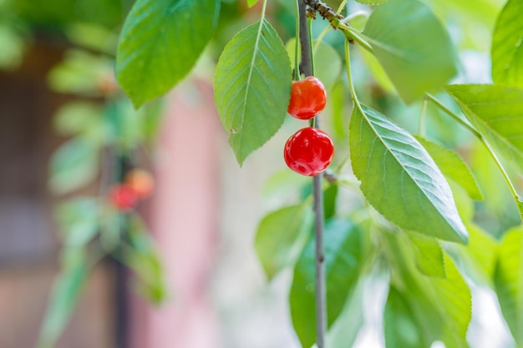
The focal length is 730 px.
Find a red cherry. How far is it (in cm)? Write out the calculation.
Location: (308, 151)
Edge pixels: (285, 162), (332, 141)
Size in the image = sqrt((332 - 285)^2 + (162 - 141)^2) = 51 px
Real size: about 2.2 cm
Depth = focal length * real size / size in the image = 730 * 2.2 / 51 = 31.5 cm
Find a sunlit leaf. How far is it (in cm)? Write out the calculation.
Location: (253, 88)
Edge pixels: (240, 164), (263, 19)
Size in the image = sqrt((263 - 240)^2 + (164 - 19)^2) = 147 px
Real size: about 6.1 cm
Depth = focal length * real size / size in the image = 730 * 6.1 / 147 = 30.3 cm
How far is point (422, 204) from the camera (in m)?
0.276
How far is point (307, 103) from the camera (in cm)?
29.5
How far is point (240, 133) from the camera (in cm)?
30.2
